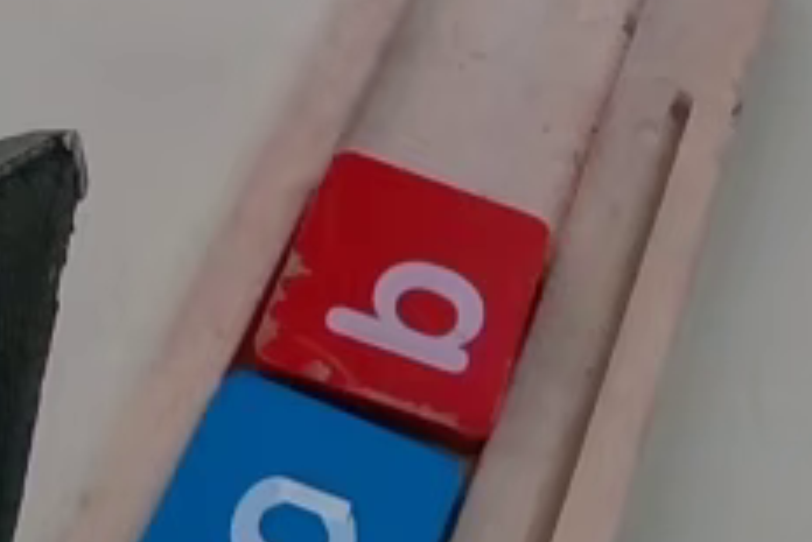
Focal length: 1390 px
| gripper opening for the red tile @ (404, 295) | 3 cm |
